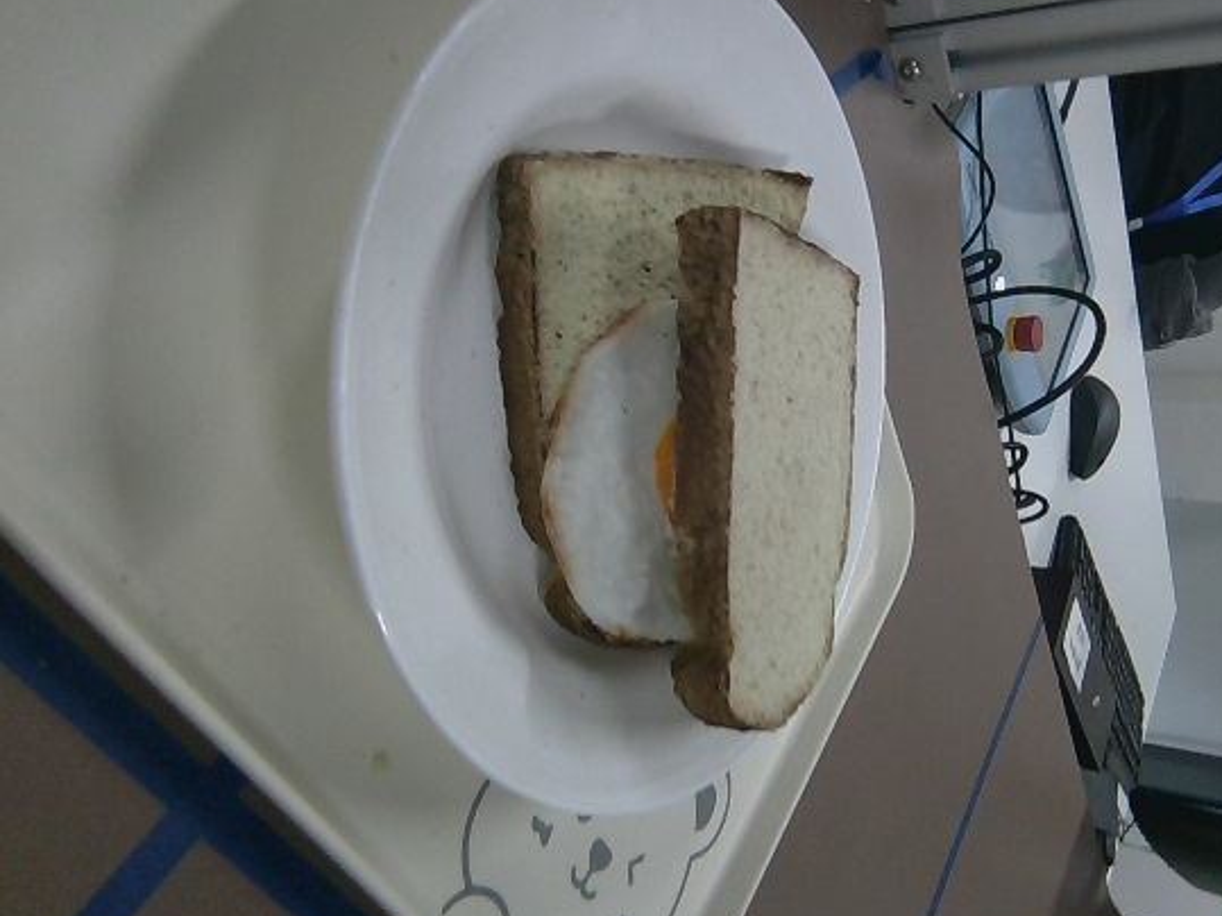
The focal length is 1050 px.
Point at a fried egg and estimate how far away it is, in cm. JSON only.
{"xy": [606, 486], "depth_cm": 26.8}
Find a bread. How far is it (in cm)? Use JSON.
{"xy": [767, 300], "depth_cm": 26.8}
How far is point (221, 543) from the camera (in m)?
0.21
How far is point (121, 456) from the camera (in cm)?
19.1
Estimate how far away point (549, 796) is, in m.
0.25
